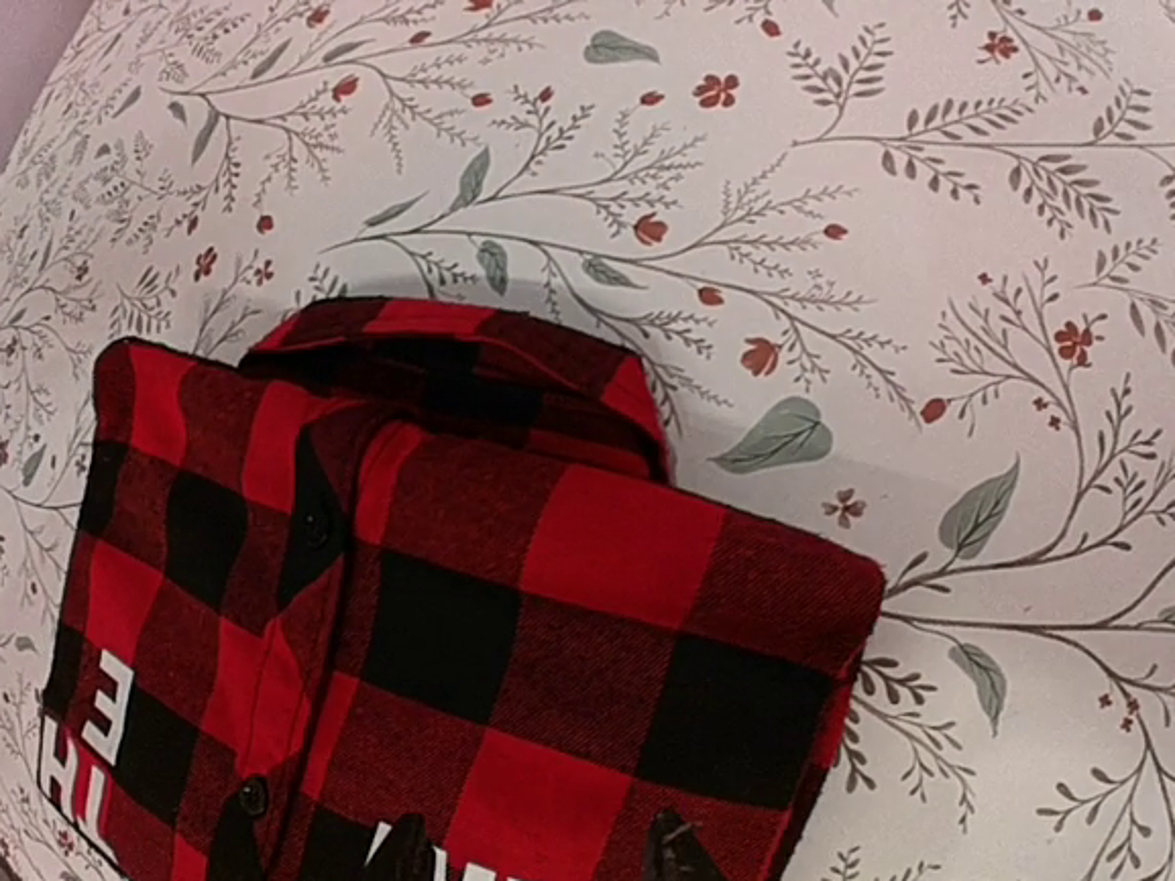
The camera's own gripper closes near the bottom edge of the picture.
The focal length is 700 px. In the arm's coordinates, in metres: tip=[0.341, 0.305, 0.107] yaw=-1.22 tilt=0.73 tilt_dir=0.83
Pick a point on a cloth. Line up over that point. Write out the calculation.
Cloth: at (394, 570)
Where the gripper would land: (642, 755)
Offset right in the picture ≈ -0.063 m
Offset up in the picture ≈ 0.046 m
Picture right, in the arm's axes = (cos(yaw), sin(yaw)) = (cos(-1.22), sin(-1.22)) = (0.344, -0.939)
Picture up, in the arm's axes = (-sin(yaw), cos(yaw)) = (0.939, 0.344)
Move = offset right * picture right + offset up * picture up = -0.063 * (0.344, -0.939) + 0.046 * (0.939, 0.344) = (0.022, 0.075) m
New position = tip + move = (0.341, 0.305) + (0.022, 0.075) = (0.363, 0.380) m
Length of the move = sqrt(0.022^2 + 0.075^2) = 0.078 m
Lined up before the move (within 0.02 m)? 0.078 >= 0.02, so no
